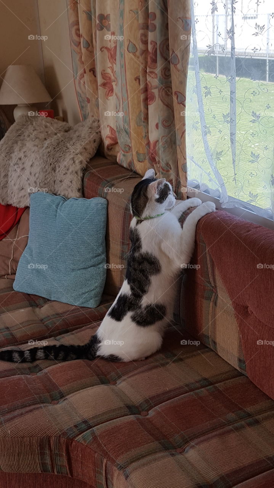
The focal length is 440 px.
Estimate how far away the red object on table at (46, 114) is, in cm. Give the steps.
Opposite edges: (37, 111), (54, 114)
Physical span ≈ 12.4 cm
Span in the image = sqrt((54 - 37)^2 + (114 - 111)^2) = 17 px
Distance from the camera = focal length * physical span / span in the image = 440 * 12.4 / 17 = 320.9 cm
